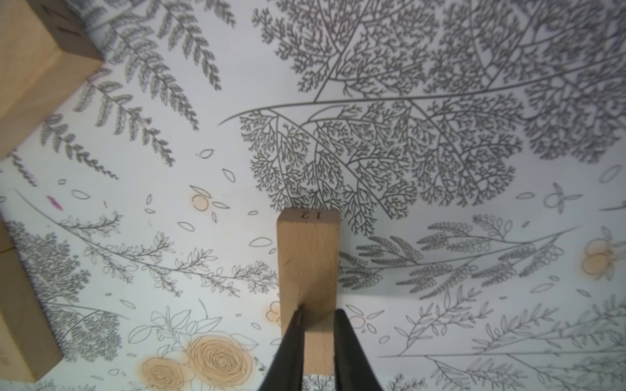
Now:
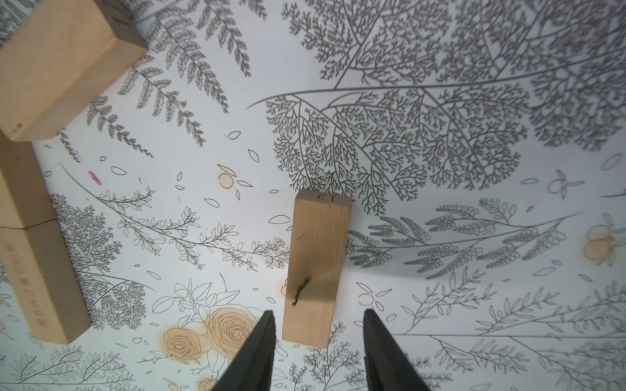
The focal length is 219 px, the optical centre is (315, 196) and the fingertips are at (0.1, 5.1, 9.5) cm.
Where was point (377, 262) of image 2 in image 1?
[367, 283]
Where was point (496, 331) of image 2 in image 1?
[493, 349]
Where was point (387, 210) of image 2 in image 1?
[376, 229]
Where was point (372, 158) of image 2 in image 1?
[358, 175]
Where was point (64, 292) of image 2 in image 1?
[28, 326]
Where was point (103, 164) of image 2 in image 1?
[63, 187]
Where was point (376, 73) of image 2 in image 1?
[359, 84]
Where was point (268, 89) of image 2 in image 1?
[241, 103]
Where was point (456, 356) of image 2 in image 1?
[453, 376]
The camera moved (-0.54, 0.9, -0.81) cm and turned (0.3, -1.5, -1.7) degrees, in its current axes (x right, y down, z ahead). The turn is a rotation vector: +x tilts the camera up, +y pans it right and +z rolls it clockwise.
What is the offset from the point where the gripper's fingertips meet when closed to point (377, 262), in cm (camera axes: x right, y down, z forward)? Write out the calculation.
In image 1: (367, 283)
Lens distortion: small
Corrected for the turn = (367, 283) rotated by (-0.3, 1.5, 1.7) degrees = (371, 287)
Parallax in y = 287 - 262 = 25 px
Pixels from centre = 287 - 196 = 91 px
Depth = (focal length * move down - pixels from centre * move ahead) / parallax = (219 * 0.9 - 91 * (-0.81)) / 25 = (197.1 - (-73.71)) / 25 = 270.81 / 25 = 10.8 cm
Right of the camera ~ 3.0 cm
Down from the camera ~ 3.0 cm
From the fingertips = (right, down, depth) - fingertips = (3.0, 3.0, 10.8) - (0.1, 5.1, 9.5) = (2.9, -2.1, 1.3) cm
If I closed now, would that point be between the fingertips? no
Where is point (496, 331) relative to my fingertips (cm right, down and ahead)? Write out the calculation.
In image 1: (493, 349)
Lens distortion: small
Corrected for the turn = (493, 349) rotated by (-0.3, 1.5, 1.7) degrees = (499, 360)
Parallax in y = 360 - 331 = 29 px
Pixels from centre = 360 - 196 = 164 px
Depth = (focal length * move down - pixels from centre * move ahead) / parallax = (219 * 0.9 - 164 * (-0.81)) / 29 = (197.1 - (-132.84)) / 29 = 329.94 / 29 = 11.4 cm
Right of the camera ~ 9.4 cm
Down from the camera ~ 6.5 cm
From the fingertips = (right, down, depth) - fingertips = (9.4, 6.5, 11.4) - (0.1, 5.1, 9.5) = (9.3, 1.4, 1.9) cm
If I closed now, would that point be between the fingertips? no
